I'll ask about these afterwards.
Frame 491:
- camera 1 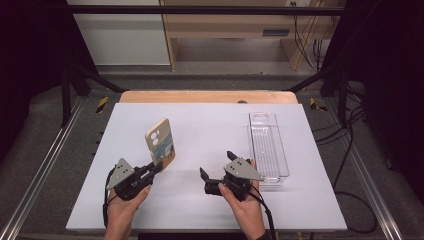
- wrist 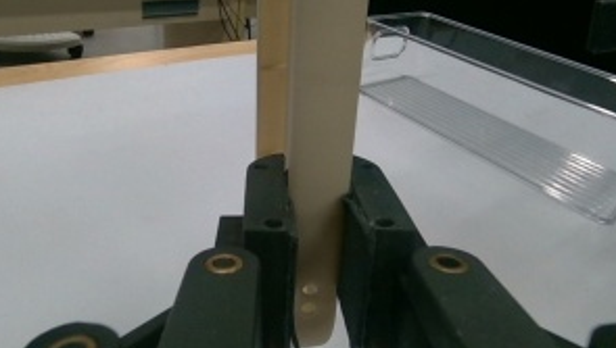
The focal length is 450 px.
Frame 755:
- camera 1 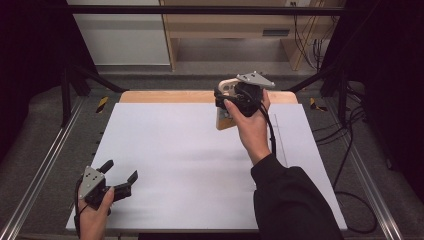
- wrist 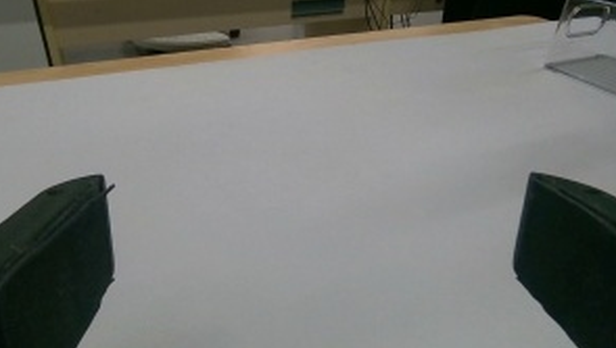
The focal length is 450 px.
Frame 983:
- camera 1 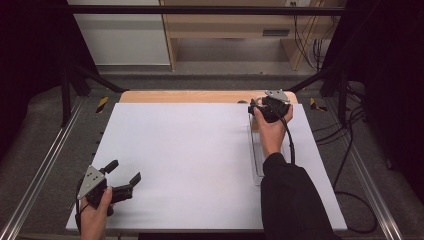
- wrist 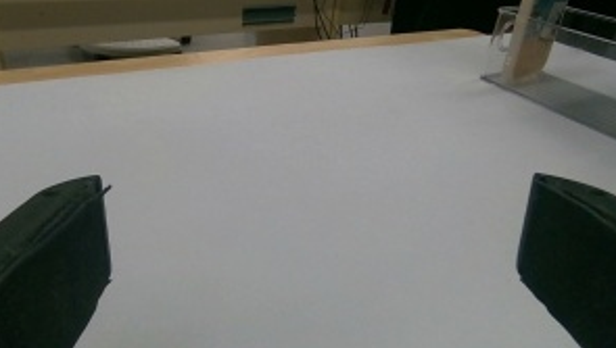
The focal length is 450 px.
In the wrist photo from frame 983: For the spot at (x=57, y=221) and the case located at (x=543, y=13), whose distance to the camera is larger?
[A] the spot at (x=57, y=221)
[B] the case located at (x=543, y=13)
[B]
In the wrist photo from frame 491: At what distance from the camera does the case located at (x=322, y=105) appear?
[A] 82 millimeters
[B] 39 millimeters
[A]
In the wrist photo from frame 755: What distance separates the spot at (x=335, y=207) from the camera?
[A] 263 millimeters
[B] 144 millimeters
[A]
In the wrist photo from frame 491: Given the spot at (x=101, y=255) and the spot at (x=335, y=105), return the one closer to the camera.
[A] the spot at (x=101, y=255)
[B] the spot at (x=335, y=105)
[B]
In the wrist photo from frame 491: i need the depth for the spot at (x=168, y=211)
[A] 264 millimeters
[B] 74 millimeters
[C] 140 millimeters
[A]
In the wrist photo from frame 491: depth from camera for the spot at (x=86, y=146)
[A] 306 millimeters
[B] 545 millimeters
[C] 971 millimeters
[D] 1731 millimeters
[A]
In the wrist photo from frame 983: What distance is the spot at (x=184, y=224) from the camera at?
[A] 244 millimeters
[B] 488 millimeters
[A]
